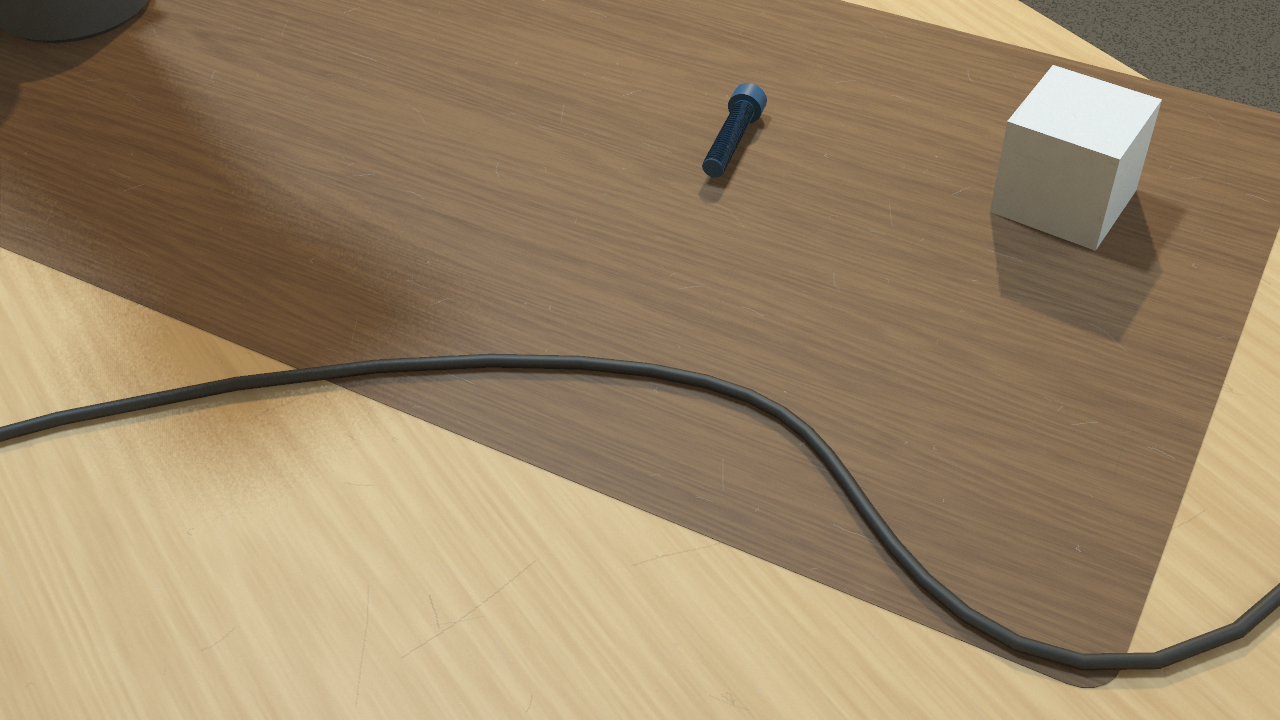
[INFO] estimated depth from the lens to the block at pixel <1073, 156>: 56.4 centimetres
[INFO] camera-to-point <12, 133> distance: 65.6 centimetres
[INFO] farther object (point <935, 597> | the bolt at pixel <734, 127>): the bolt at pixel <734, 127>
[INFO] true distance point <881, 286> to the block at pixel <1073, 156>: 8.9 centimetres
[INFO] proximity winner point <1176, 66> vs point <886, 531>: point <886, 531>
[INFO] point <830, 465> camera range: 50.4 centimetres
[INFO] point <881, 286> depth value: 57.3 centimetres
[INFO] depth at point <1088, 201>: 57.3 centimetres
